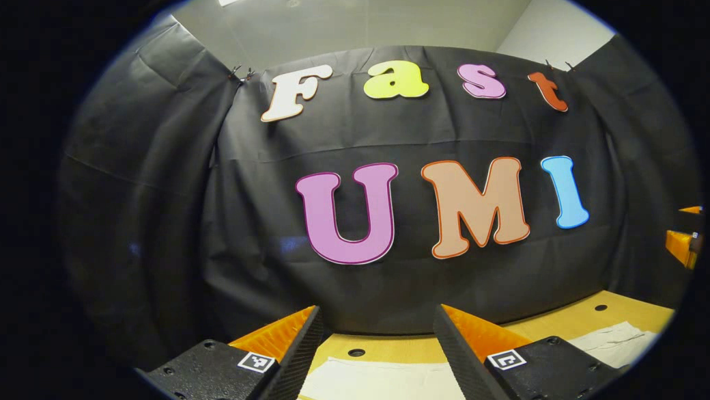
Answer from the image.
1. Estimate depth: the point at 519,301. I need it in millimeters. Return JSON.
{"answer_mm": 498}
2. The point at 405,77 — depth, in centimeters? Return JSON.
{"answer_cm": 69.8}
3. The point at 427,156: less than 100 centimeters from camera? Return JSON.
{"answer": true}
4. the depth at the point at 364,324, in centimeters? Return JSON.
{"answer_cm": 62.7}
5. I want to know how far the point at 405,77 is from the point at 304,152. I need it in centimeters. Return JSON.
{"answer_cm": 49.3}
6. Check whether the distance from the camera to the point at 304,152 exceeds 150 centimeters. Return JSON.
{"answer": false}
